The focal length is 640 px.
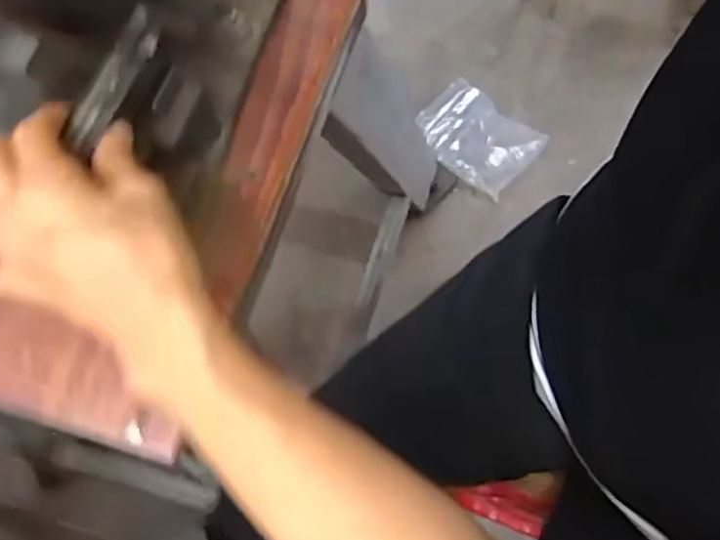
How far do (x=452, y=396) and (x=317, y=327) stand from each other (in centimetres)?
52.8

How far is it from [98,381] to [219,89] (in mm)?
213

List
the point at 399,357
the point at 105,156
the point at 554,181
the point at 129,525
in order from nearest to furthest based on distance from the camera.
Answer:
the point at 105,156, the point at 399,357, the point at 129,525, the point at 554,181

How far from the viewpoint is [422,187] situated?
1151 mm

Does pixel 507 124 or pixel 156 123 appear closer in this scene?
pixel 156 123

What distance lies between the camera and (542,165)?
116.0 cm

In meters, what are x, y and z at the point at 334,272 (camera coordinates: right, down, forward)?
(-0.044, 0.004, 1.133)

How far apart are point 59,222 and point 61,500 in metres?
0.853

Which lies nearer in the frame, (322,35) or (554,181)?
(322,35)

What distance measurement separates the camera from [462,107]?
118.2 cm

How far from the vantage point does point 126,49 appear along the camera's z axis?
1.155 ft

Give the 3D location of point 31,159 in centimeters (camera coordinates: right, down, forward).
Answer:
(-14.9, -5.0, 29.4)

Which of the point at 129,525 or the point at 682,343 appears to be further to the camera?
the point at 129,525

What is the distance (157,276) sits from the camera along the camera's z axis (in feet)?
0.956

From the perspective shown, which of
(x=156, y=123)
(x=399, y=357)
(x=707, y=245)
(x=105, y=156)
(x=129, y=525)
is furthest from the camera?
(x=129, y=525)

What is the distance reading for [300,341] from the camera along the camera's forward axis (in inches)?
43.14

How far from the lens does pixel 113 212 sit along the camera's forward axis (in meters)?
0.294

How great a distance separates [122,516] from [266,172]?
0.733 metres

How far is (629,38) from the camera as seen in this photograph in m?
1.181

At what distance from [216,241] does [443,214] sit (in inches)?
28.64

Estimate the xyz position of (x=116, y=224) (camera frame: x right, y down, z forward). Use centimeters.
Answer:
(-10.9, -2.1, 29.1)

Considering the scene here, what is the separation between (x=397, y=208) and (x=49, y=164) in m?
0.730

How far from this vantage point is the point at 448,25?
4.161ft
